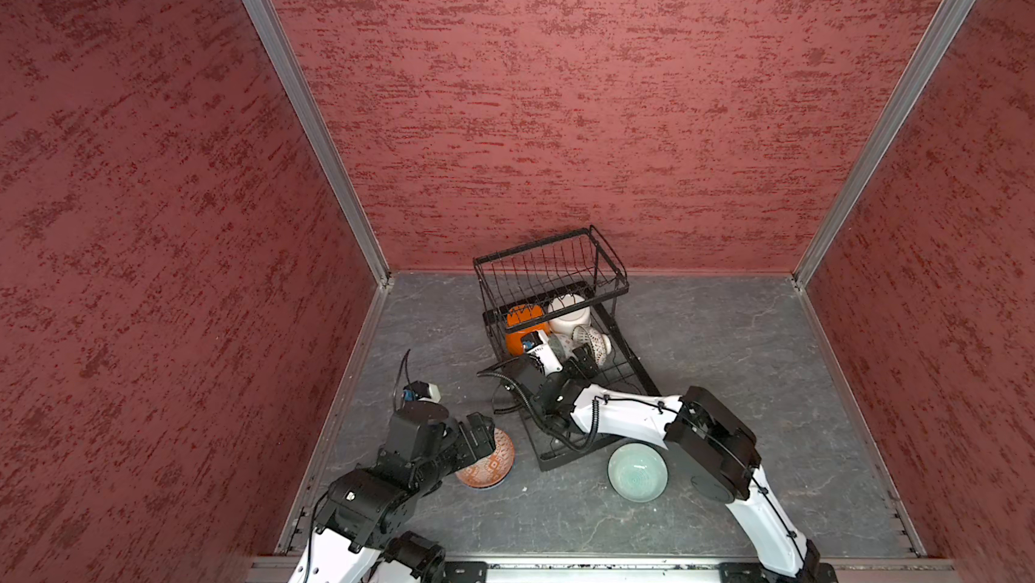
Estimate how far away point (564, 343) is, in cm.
94.2
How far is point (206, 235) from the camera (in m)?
0.670
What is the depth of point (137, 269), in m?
0.565
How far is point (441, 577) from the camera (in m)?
0.689
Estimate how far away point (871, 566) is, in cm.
78.7
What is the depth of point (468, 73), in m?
0.851
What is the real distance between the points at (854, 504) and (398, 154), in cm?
119.1
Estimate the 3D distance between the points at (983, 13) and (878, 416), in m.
0.765
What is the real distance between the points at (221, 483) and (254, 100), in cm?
65.3
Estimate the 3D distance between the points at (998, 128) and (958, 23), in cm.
22.4
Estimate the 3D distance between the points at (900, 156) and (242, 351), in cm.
131.5
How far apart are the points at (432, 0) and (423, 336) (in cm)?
70.3
